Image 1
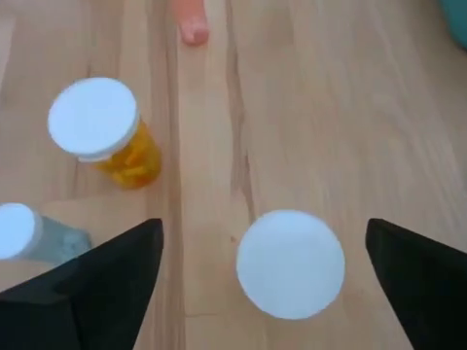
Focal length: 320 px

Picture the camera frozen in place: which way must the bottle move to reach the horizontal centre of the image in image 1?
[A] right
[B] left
[A]
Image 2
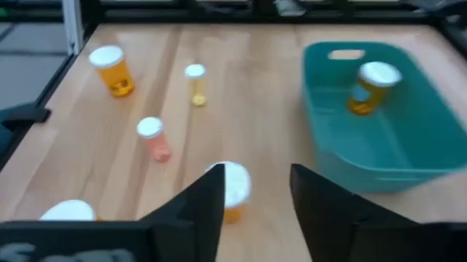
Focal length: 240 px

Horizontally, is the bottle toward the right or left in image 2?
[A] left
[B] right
[B]
